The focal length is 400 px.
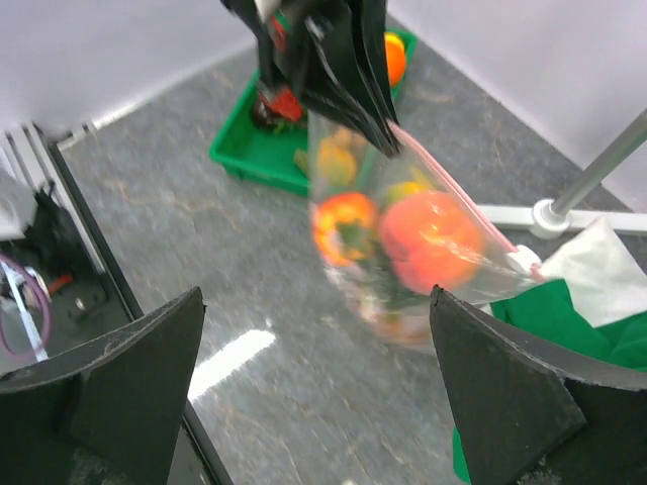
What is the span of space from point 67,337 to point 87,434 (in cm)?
58.4

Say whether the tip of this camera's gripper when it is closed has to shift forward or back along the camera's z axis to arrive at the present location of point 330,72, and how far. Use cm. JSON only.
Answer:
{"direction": "forward", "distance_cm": 6.6}

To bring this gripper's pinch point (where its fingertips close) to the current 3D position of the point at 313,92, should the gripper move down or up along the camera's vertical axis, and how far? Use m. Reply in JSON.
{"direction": "up", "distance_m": 0.121}

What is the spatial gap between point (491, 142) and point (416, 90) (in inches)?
6.79

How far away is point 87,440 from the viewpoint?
0.245ft

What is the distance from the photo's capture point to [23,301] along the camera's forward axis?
0.58 m

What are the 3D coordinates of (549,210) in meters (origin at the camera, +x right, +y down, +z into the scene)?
(0.334, -0.048, 0.575)

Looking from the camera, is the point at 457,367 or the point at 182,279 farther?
the point at 182,279

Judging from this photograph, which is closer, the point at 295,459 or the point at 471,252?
the point at 471,252

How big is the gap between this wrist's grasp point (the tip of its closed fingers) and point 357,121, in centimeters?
16.0

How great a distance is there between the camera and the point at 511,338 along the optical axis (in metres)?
0.09

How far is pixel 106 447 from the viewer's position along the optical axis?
0.08m

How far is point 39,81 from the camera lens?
27.16 inches

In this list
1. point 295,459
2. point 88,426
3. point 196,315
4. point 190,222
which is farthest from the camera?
point 190,222

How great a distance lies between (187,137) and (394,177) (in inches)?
20.66

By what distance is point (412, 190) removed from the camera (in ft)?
0.93

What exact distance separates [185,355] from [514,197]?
62.7 cm

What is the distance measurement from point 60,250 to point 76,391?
1.873ft

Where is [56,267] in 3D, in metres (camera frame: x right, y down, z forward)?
(-0.378, 0.034, 0.557)

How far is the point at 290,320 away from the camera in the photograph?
55.8 cm

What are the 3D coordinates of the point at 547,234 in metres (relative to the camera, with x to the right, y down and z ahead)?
(0.338, -0.013, 0.588)

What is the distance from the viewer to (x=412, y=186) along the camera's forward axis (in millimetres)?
284

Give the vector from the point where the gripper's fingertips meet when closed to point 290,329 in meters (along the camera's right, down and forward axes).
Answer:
(-0.042, 0.100, 0.404)

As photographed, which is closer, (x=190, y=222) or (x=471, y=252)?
(x=471, y=252)

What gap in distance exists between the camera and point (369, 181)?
1.063 feet

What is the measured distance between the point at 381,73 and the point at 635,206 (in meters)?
0.60

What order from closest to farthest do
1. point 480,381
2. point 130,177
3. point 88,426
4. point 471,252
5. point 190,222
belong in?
point 88,426 < point 480,381 < point 471,252 < point 190,222 < point 130,177
